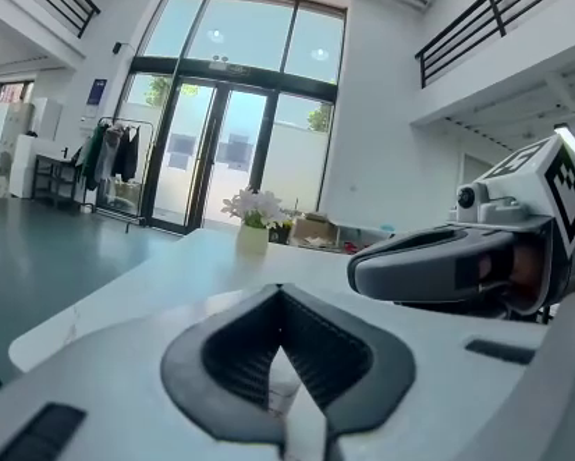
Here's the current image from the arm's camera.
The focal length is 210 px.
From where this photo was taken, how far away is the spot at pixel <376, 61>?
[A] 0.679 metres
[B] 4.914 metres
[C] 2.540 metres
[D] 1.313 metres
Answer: [C]
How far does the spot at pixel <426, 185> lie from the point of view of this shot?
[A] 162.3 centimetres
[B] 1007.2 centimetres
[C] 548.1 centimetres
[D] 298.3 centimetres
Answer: [D]
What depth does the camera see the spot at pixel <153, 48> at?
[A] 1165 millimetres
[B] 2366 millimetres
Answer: [B]
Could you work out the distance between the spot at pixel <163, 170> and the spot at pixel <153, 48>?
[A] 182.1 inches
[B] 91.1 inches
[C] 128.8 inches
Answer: [B]
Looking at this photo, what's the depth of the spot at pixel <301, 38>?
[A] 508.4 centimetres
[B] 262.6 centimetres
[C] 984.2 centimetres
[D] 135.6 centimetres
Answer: [B]
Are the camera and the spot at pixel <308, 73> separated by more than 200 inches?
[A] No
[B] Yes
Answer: [A]
